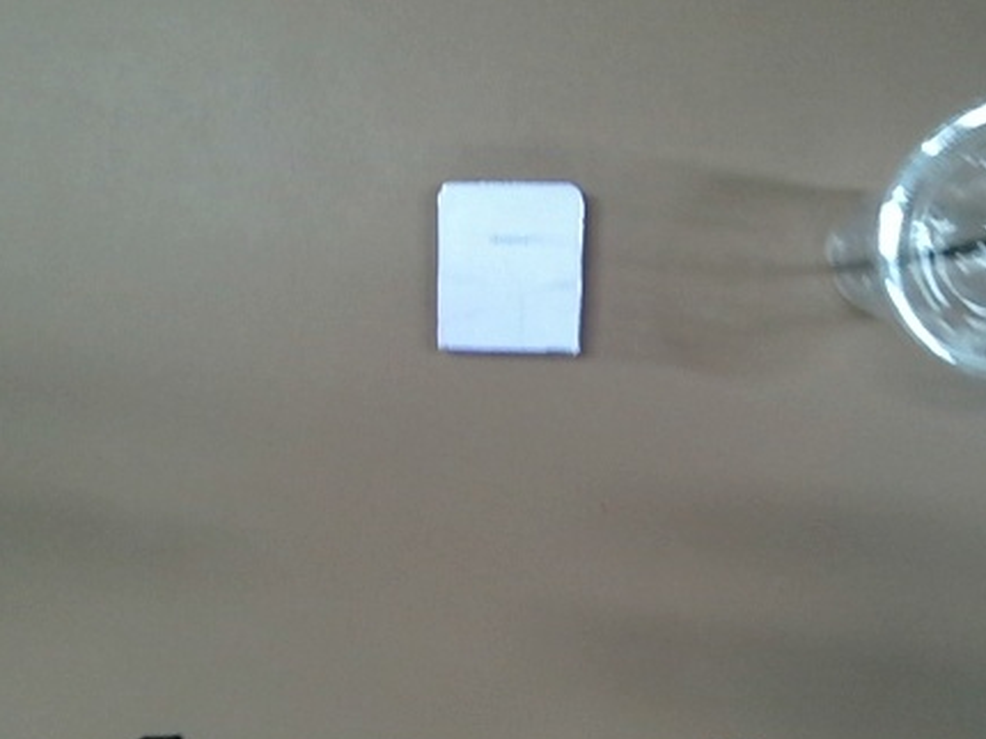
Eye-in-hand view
What's the actual width across the phone?
Answer: 7.7cm.
What is the depth value of the phone?
Answer: 45.8cm.
